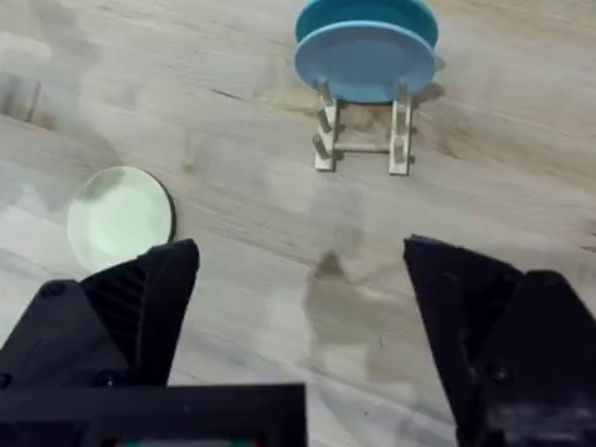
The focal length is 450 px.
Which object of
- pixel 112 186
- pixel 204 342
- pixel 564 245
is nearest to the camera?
pixel 564 245

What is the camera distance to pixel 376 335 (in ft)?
1.344

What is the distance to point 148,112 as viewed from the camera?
0.472 m

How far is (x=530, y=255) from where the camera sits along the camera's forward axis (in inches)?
15.42

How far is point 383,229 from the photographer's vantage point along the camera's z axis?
0.417m

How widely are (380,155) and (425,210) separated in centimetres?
6.5

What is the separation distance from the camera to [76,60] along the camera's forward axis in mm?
494

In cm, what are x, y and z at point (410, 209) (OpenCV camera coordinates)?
(10.2, -1.3, 41.4)

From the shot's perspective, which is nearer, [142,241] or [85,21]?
[142,241]

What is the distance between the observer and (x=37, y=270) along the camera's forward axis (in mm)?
481

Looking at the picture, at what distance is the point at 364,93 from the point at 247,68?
0.127m

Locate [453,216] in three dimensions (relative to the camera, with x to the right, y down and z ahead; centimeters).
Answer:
(13.9, -0.6, 40.6)

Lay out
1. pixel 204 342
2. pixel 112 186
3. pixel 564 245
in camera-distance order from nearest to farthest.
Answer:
pixel 564 245, pixel 204 342, pixel 112 186

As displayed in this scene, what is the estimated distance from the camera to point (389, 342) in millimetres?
407

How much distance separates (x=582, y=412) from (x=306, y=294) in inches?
13.00

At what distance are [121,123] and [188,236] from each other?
0.472 feet

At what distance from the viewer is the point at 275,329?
42.7 centimetres

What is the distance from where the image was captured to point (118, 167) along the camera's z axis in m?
0.470

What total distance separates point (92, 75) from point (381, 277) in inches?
14.66

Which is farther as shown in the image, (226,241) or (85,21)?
(85,21)

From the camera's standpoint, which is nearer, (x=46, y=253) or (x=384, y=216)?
(x=384, y=216)

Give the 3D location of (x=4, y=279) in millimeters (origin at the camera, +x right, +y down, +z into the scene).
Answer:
(-314, 61, 487)

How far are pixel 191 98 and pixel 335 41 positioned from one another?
0.617ft
